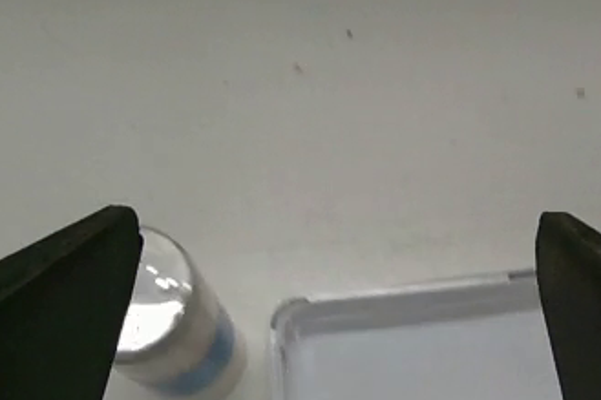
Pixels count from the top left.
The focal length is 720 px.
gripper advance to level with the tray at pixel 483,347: 99 mm.
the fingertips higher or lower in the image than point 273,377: Higher.
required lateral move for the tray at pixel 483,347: Right.
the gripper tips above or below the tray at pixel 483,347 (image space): Above.
